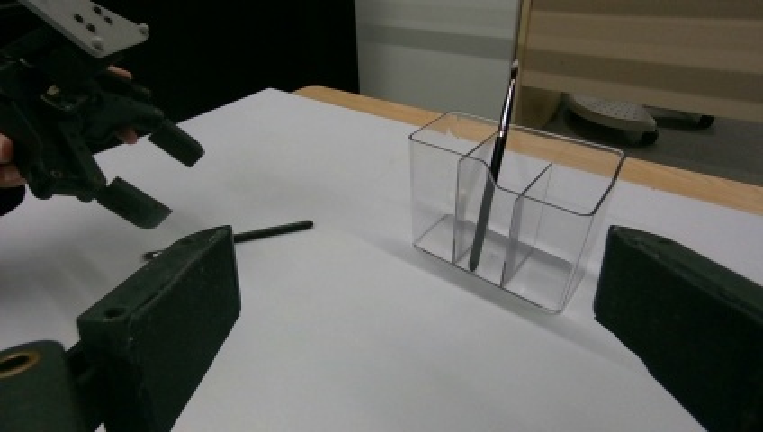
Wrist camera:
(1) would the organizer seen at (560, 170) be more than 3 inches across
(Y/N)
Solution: Y
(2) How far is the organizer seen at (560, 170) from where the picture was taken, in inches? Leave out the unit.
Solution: 11
